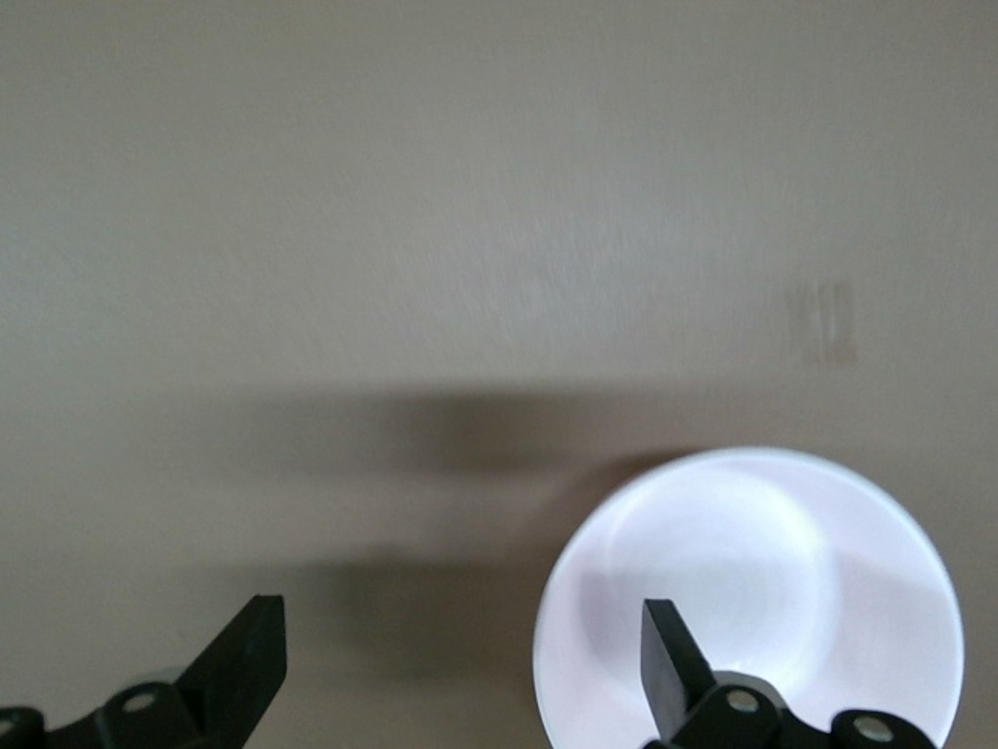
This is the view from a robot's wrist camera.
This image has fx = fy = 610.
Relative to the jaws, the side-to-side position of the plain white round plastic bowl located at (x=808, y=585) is 114 mm to the right.
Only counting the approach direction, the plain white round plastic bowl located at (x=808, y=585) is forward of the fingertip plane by 40 mm.
